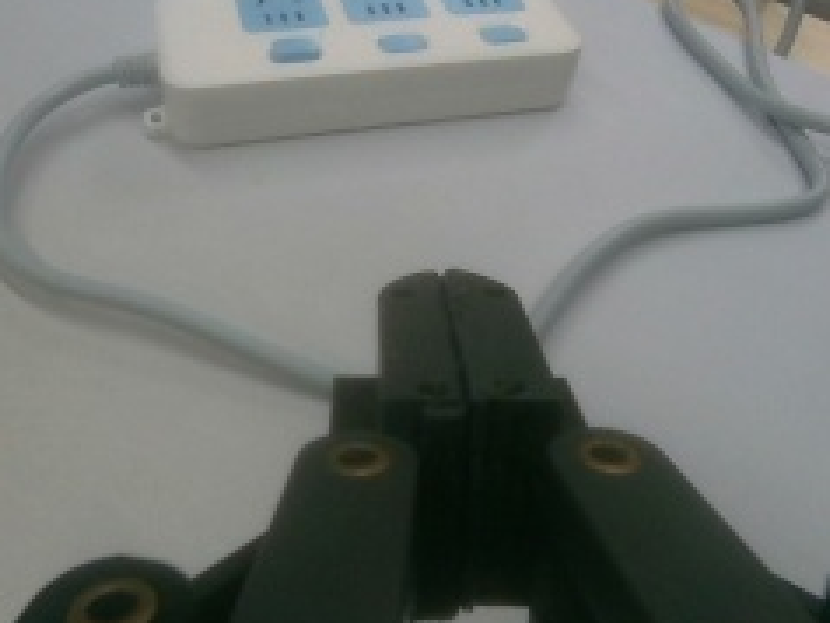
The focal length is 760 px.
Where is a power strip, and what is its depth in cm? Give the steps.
Location: (316, 57)
Edge pixels: (158, 72), (577, 34)
Span in pixels = √((577 − 158)² + (72 − 34)²) = 421 px
True span ≈ 16.5 cm
Distance from the camera = focal length × true span ÷ span in pixels = 760 × 16.5 ÷ 421 = 29.8 cm
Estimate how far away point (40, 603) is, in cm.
5.7
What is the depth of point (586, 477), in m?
0.069
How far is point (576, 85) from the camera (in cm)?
33.5
